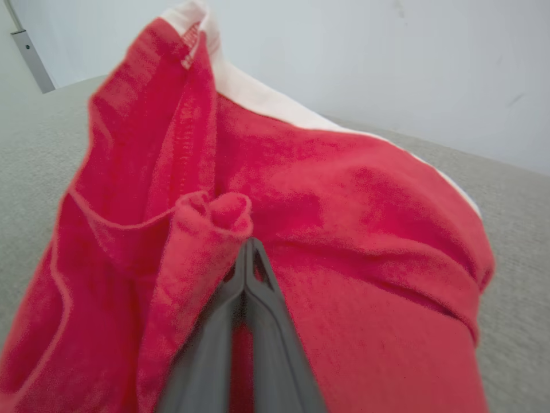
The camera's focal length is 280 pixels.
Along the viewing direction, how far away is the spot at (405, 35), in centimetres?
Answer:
Approx. 35.4 centimetres
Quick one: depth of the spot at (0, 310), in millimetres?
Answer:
Approx. 129 millimetres
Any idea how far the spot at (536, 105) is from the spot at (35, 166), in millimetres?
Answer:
Approx. 500 millimetres
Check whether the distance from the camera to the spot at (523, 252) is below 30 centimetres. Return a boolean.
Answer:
True
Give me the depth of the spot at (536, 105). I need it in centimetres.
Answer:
Approx. 32.3 centimetres
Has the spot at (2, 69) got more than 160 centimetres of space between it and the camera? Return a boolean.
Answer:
False
